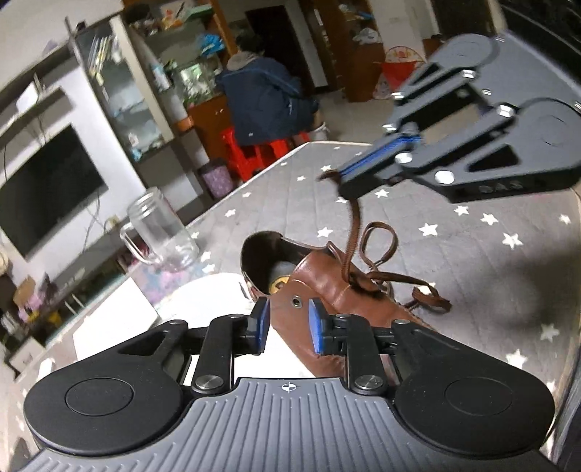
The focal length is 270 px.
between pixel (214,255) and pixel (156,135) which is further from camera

pixel (156,135)

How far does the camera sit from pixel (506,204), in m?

0.304 meters

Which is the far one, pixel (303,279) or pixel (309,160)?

pixel (309,160)

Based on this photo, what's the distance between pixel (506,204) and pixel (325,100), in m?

4.057 meters

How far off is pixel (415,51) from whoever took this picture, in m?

2.883 meters

